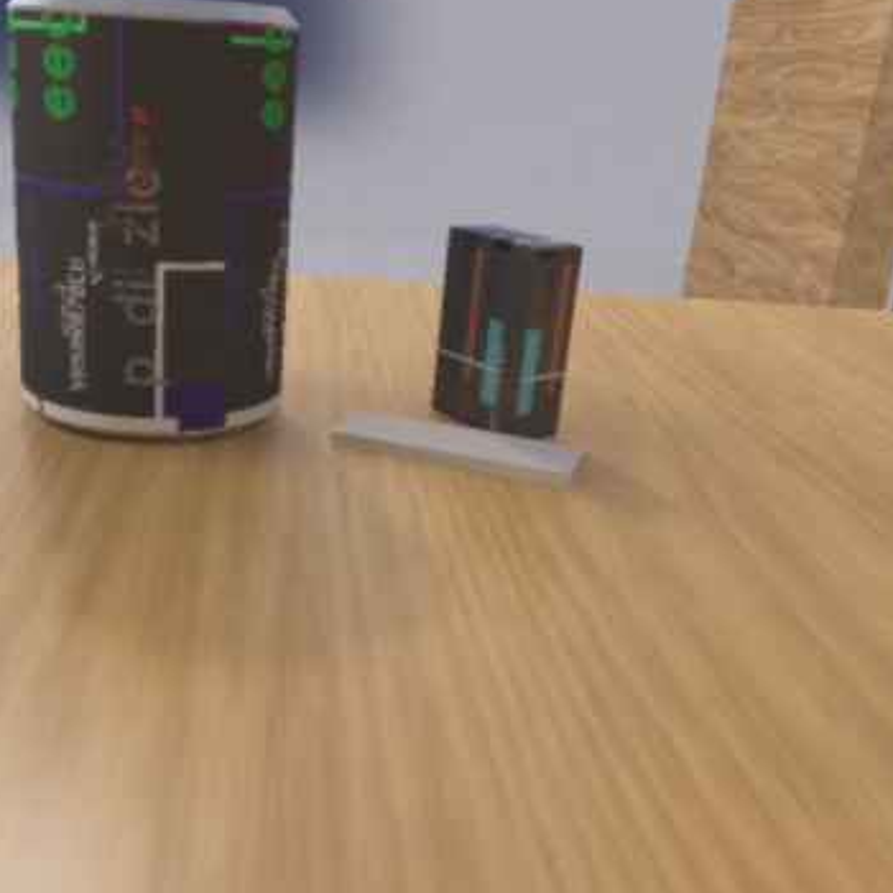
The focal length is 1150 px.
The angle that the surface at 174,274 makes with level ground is 90 deg.
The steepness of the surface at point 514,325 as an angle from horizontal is 89 deg.
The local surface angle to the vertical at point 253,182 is 0 deg.
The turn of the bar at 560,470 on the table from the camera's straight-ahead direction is 76 deg.
